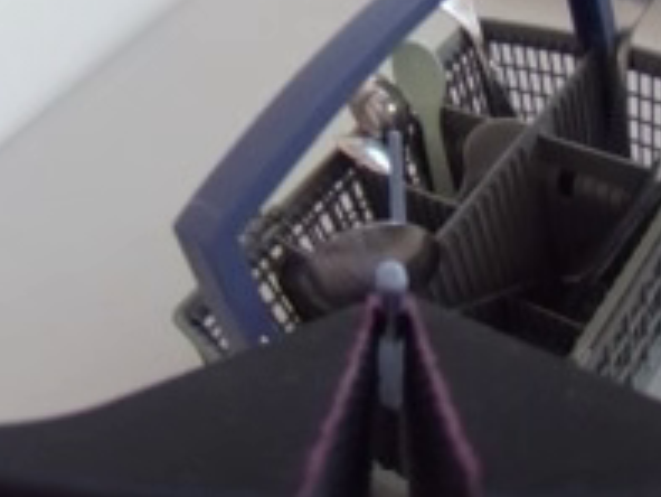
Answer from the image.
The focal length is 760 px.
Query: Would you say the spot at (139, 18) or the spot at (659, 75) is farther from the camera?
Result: spot at (139, 18)
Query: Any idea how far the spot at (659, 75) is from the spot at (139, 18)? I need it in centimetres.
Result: 57.9
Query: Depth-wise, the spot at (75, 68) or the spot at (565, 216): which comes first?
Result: spot at (565, 216)
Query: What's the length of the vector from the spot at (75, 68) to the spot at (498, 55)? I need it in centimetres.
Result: 49.4
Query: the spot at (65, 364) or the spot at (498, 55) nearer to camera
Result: spot at (498, 55)
